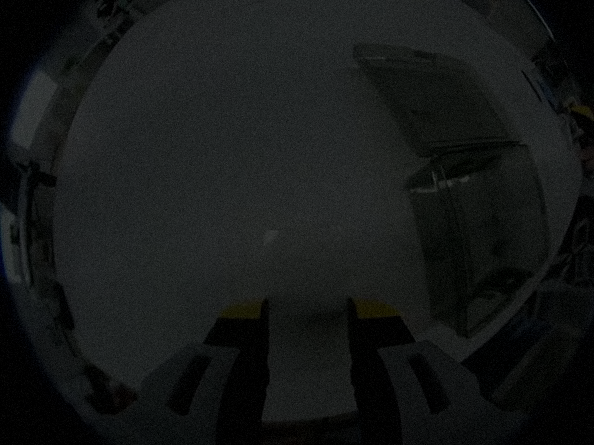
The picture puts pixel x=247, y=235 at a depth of 13.1 cm.
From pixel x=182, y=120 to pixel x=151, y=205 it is 8.5 cm.
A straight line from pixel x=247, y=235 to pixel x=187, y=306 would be 8.1 cm long.
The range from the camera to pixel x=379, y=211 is 13.1 cm.
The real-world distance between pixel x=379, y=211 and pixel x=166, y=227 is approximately 16.6 cm.
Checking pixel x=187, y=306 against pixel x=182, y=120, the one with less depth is pixel x=187, y=306.
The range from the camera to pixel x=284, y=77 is 14.8 cm.
